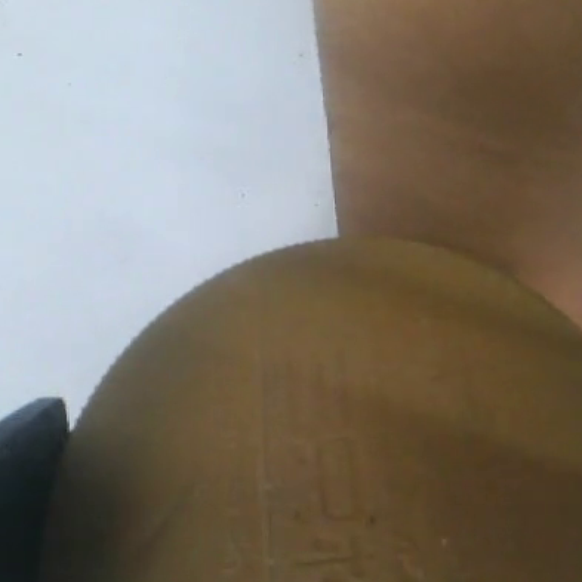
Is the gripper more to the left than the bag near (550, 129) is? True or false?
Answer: true
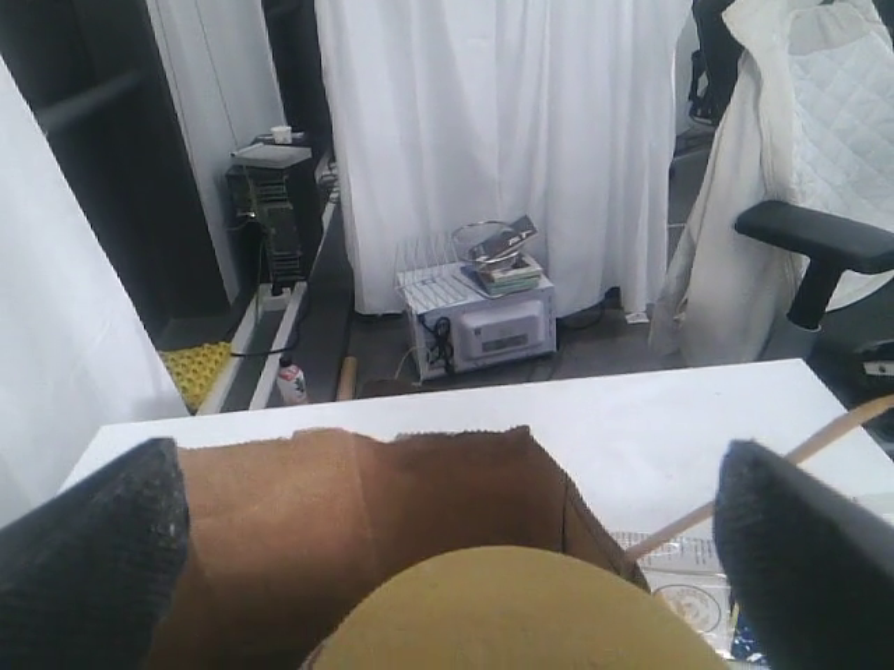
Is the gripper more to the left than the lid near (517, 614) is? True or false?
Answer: true
